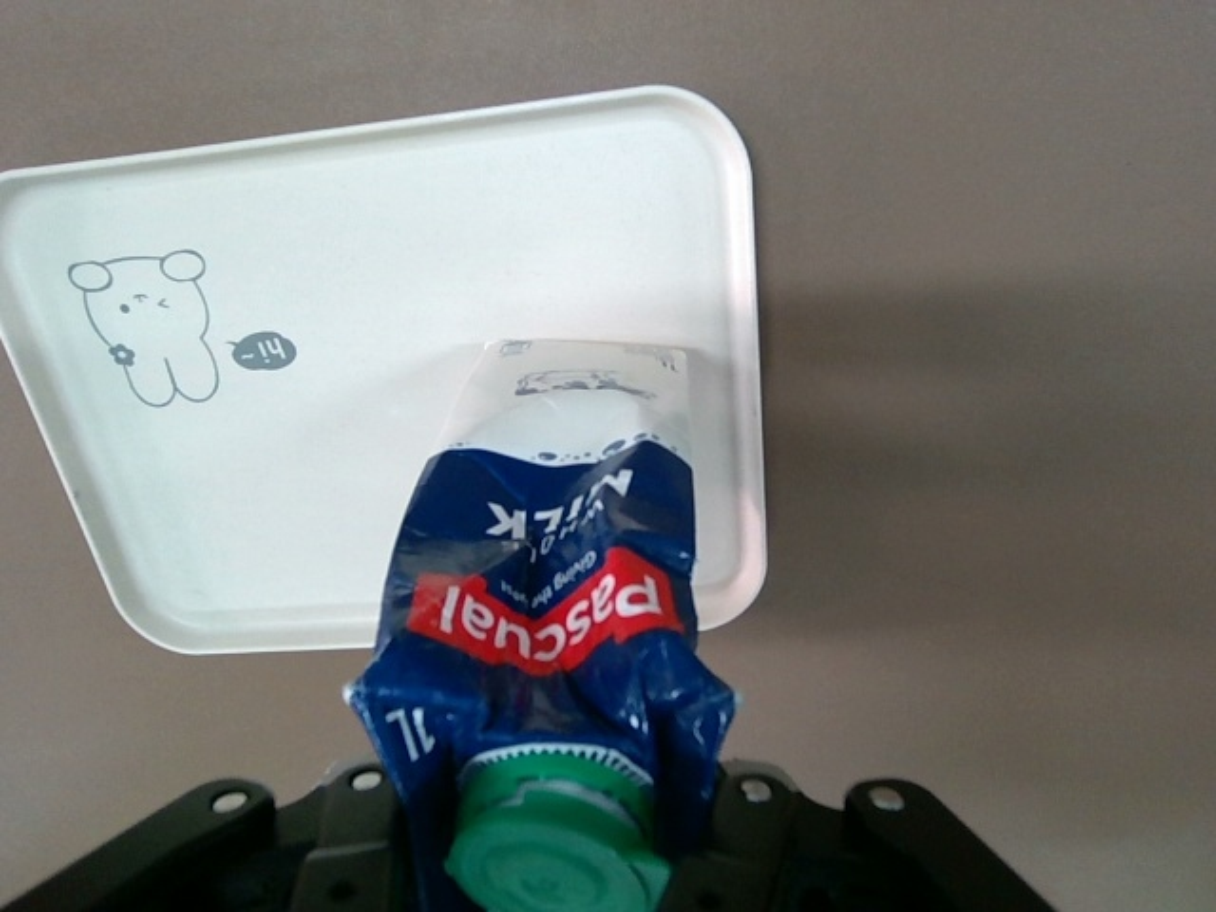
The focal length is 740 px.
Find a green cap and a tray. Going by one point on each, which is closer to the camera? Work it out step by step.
Green cap: at (551, 825), depth ≈ 10.3 cm
Tray: at (314, 284), depth ≈ 29.6 cm
Comparison: 10.3 < 29.6
Answer: green cap
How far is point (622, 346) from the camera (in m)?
0.279
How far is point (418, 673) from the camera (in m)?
0.114
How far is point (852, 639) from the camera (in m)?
0.338
